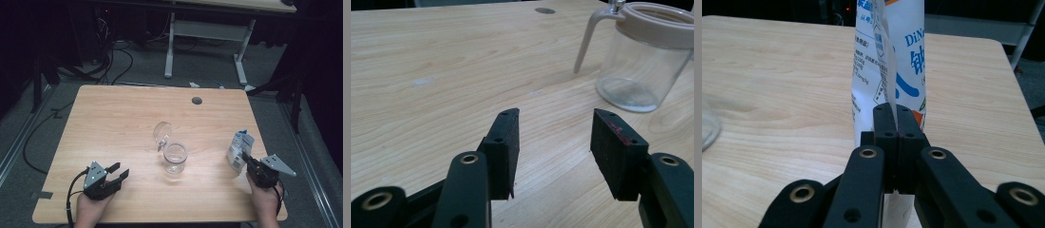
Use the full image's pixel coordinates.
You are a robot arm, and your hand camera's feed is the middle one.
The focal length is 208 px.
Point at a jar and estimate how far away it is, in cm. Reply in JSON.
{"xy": [642, 61], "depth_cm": 19.4}
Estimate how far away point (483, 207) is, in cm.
5.0
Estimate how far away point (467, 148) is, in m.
0.17
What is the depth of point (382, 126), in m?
0.18
